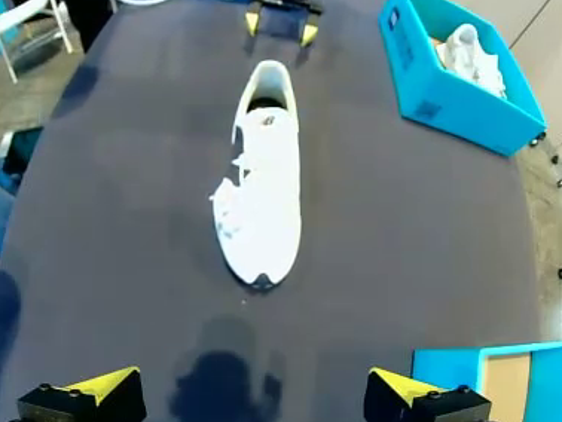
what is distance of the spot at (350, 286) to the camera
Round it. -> About 41 cm.
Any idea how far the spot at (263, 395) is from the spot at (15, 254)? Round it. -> About 42 cm.
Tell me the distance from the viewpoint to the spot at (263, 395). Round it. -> About 34 cm.
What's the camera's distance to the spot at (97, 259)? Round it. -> About 37 cm.
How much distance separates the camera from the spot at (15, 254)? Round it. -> About 35 cm.
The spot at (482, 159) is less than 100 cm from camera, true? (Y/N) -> Y.
